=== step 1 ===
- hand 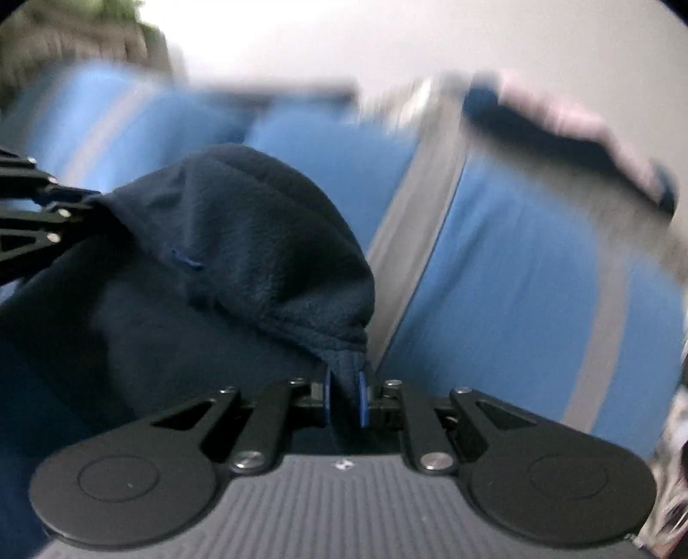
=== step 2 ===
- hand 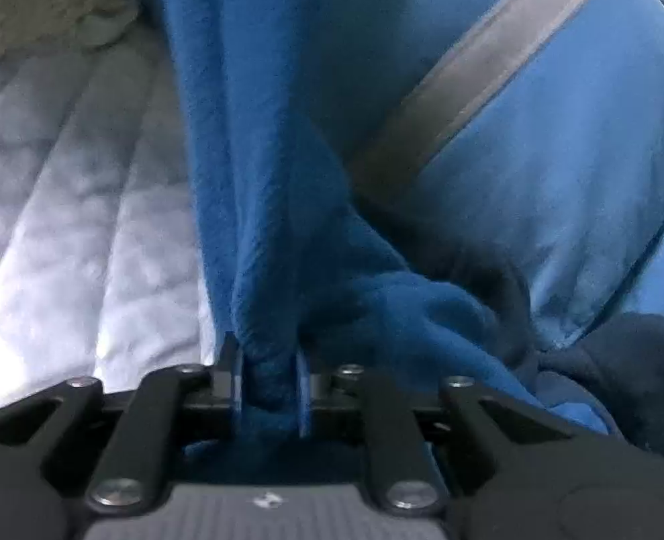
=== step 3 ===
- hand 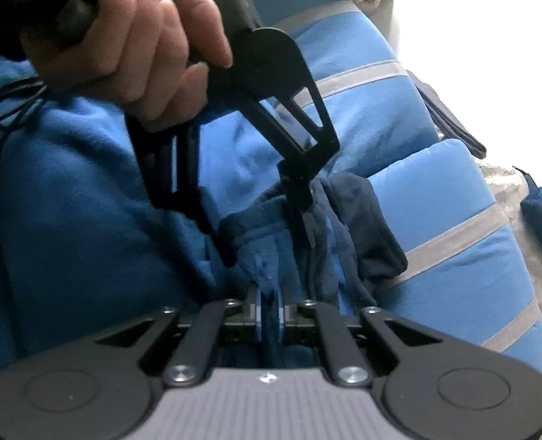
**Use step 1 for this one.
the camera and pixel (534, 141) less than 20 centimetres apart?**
no

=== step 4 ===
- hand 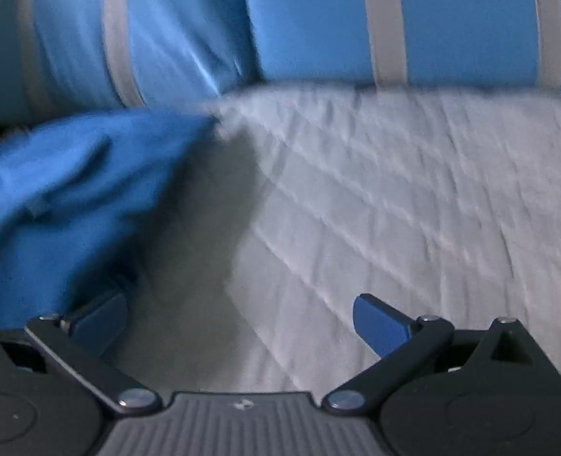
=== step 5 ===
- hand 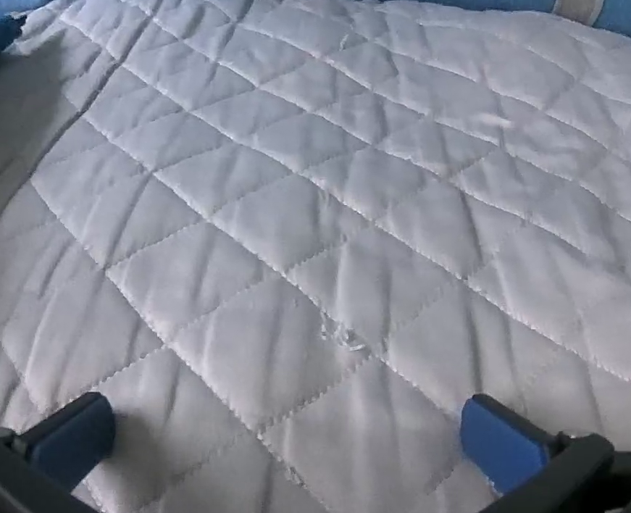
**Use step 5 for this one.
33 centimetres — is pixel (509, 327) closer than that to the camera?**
yes

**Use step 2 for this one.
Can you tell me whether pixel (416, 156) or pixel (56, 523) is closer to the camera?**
The nearer one is pixel (56, 523).

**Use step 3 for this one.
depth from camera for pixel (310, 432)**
Roughly 3.9 centimetres.

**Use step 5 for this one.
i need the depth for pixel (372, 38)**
33.4 centimetres.

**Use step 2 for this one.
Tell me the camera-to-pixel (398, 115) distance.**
Approximately 33.5 centimetres.

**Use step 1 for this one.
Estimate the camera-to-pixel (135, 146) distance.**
29.2 centimetres from the camera.

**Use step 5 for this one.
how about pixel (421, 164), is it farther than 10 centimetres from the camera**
yes

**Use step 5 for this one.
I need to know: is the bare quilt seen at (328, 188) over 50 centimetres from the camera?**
no

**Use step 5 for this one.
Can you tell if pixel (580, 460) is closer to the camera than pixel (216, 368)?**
yes

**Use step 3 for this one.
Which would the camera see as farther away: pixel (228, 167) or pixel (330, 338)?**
Pixel (228, 167), by depth.

